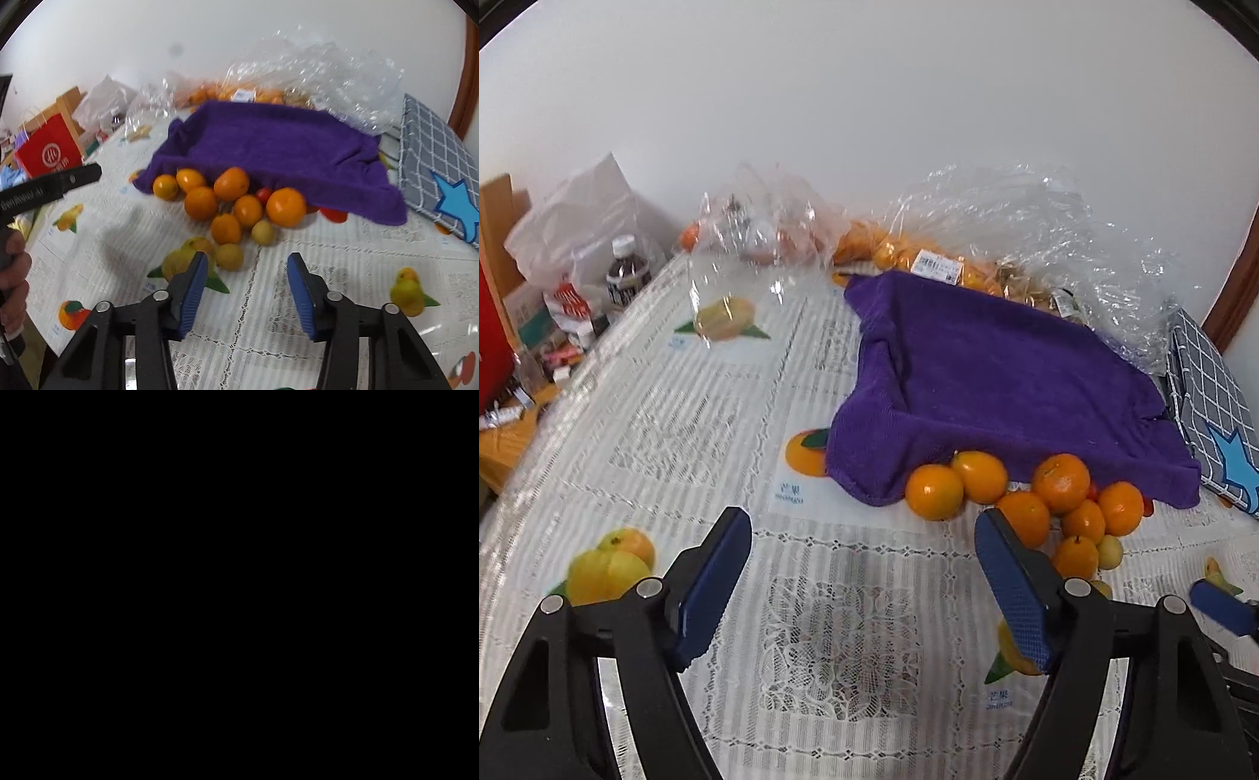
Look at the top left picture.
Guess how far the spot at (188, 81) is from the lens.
451 mm
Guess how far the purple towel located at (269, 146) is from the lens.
323 mm
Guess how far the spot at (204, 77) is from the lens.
533 mm
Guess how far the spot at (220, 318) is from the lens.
157 mm
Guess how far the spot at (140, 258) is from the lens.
202 mm
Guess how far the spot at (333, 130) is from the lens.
338 mm
